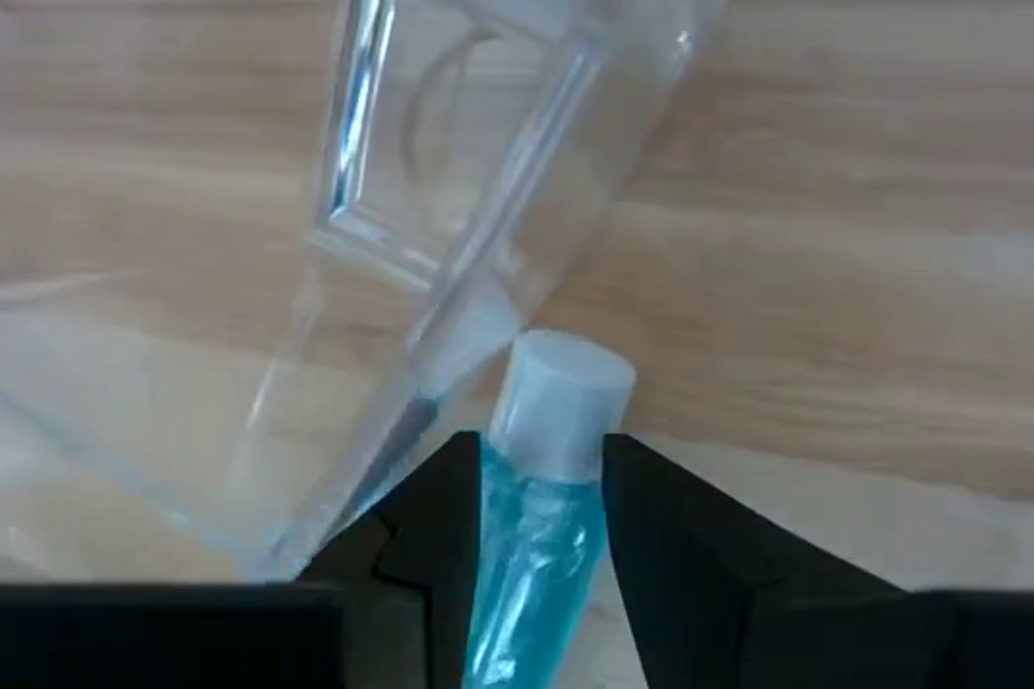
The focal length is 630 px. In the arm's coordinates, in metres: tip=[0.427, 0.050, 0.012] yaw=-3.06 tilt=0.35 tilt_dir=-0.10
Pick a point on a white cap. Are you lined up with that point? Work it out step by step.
White cap: at (570, 380)
Where the gripper would land: (562, 424)
Gap right in the picture ≈ 0.001 m
Gap up in the picture ≈ 0.010 m
Picture right, in the arm's axes = (cos(yaw), sin(yaw)) = (cos(-3.06), sin(-3.06)) = (-0.997, -0.082)
Picture up, in the arm's axes = (-sin(yaw), cos(yaw)) = (0.082, -0.997)
Move = gap right × picture right + gap up × picture up = 0.001 × (-0.997, -0.082) + 0.010 × (0.082, -0.997) = (0.000, -0.010) m
New position = tip + move = (0.427, 0.050) + (0.000, -0.010) = (0.427, 0.040) m
Distance to move = √(0.000² + (-0.010)²) = 0.010 m
Lined up (within 0.02 m)? 0.010 < 0.02, so yes
